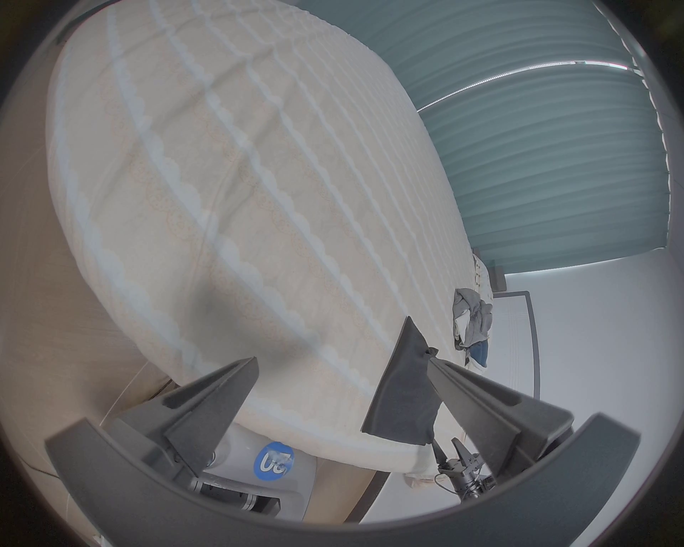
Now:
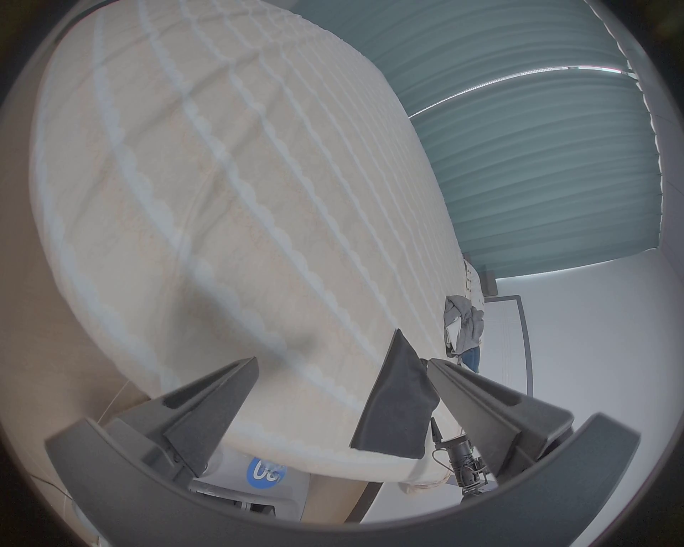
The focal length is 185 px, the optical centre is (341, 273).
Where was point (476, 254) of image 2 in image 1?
[485, 248]
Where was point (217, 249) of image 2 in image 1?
[242, 230]
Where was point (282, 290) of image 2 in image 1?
[302, 271]
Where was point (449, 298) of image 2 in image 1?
[458, 291]
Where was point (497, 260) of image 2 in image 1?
[505, 255]
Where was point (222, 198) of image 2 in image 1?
[246, 183]
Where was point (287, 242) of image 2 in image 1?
[306, 227]
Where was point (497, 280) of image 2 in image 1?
[506, 275]
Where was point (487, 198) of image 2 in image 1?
[496, 192]
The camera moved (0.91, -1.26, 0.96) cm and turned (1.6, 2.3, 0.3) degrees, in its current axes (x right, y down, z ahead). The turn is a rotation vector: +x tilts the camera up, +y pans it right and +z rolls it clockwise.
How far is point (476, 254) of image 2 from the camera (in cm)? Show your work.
In image 1: (485, 248)
Lens distortion: too large to triangulate
Estimated depth ≈ 157.1 cm
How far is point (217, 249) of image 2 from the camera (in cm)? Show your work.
In image 1: (242, 230)
Lens distortion: too large to triangulate
Estimated depth ≈ 12.9 cm
